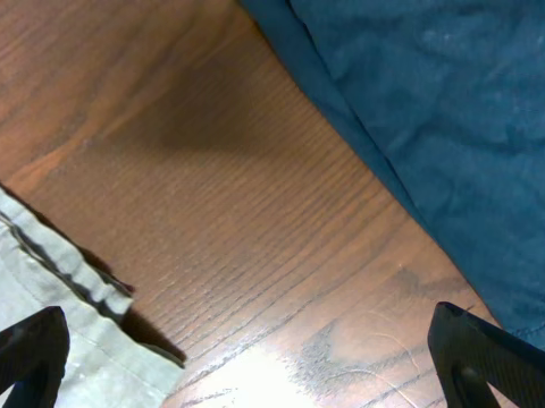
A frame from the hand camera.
1. What distance along the pointing axis separates the jaws from the navy garment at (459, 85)? Roughly is fine. Spell it out.
One hundred sixty-eight millimetres.
2. quick check: the navy garment left or right of the tool tip
Right.
3. quick one: wrist camera frame, up or down for the fingers to point at the navy garment
Up.
